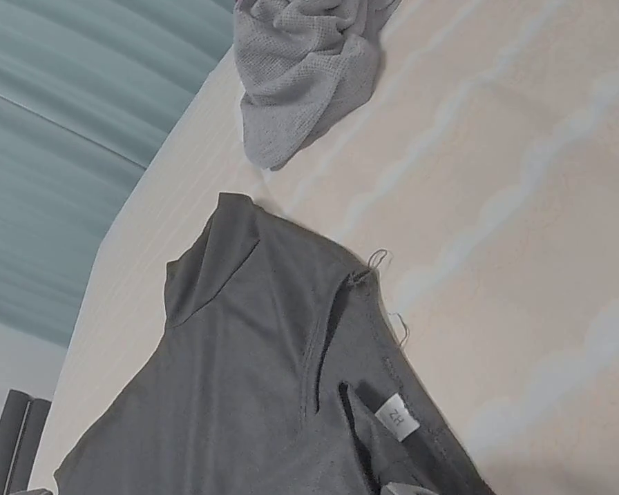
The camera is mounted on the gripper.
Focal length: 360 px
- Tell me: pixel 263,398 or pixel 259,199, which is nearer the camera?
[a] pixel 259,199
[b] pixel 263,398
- [b] pixel 263,398
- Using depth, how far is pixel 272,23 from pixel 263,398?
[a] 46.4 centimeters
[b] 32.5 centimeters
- [b] 32.5 centimeters
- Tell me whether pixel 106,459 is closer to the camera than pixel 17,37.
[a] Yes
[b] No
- [a] Yes
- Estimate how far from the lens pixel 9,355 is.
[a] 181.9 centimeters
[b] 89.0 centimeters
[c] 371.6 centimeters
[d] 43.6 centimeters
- [a] 181.9 centimeters
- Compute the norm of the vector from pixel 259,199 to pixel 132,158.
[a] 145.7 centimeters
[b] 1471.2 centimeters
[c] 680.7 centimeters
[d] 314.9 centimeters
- [a] 145.7 centimeters
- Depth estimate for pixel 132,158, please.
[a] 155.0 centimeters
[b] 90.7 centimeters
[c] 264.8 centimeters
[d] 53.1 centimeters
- [a] 155.0 centimeters
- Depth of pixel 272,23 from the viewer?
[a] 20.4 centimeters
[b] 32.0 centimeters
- [b] 32.0 centimeters
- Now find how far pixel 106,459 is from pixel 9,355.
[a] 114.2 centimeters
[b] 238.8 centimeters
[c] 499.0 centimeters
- [b] 238.8 centimeters
